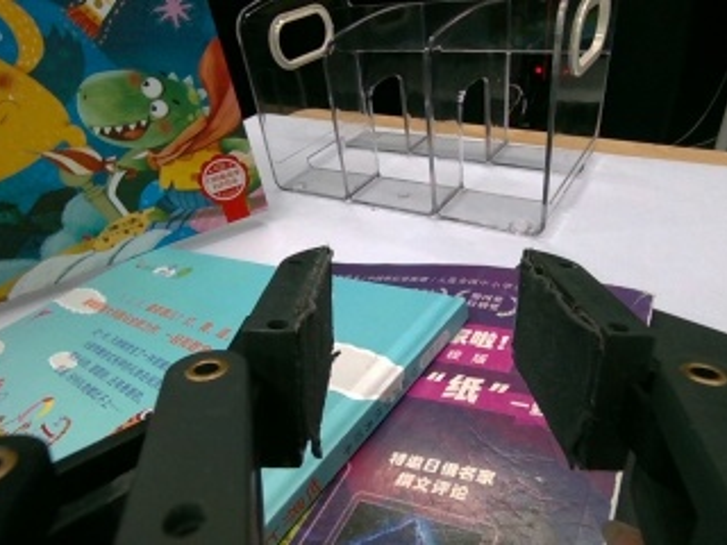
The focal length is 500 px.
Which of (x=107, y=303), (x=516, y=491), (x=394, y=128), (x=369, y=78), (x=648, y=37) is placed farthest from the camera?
(x=648, y=37)

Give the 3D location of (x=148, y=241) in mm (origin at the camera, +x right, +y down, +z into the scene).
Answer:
(-155, -22, 364)

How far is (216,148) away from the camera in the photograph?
36.8 centimetres

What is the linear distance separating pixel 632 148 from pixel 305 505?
42.3 centimetres

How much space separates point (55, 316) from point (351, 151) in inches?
9.38

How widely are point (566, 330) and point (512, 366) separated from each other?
10.2cm

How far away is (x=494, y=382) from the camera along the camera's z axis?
0.567ft

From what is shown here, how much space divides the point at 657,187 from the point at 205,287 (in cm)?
32.2

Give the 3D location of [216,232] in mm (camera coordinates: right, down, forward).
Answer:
(-114, -31, 392)

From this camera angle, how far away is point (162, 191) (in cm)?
35.8

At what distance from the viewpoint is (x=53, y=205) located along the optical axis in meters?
0.327

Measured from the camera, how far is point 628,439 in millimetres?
73

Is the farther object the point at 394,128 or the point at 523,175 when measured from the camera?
the point at 394,128

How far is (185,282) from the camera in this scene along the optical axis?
29.2 centimetres

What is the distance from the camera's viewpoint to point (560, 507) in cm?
13.4

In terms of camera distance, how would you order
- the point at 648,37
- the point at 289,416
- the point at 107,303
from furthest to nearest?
1. the point at 648,37
2. the point at 107,303
3. the point at 289,416

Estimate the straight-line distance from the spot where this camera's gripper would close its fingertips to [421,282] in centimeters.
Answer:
12.4

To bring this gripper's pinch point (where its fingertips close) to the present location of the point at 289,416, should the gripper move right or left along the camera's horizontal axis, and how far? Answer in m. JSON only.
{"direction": "left", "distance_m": 0.025}

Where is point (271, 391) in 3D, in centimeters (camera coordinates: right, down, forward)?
(-1.4, 1.8, 7.6)

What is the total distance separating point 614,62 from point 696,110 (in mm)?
366

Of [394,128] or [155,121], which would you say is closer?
[155,121]

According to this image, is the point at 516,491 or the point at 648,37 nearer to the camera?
the point at 516,491

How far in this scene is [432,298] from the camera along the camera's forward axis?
202 mm

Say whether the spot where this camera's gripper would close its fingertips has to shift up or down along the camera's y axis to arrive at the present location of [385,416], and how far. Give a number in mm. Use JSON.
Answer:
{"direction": "down", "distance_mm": 42}

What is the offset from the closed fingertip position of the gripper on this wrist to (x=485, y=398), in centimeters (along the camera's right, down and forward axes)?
(2.8, 3.7, 5.6)

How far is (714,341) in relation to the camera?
7.10 inches

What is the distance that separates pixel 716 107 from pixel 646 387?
1951 mm
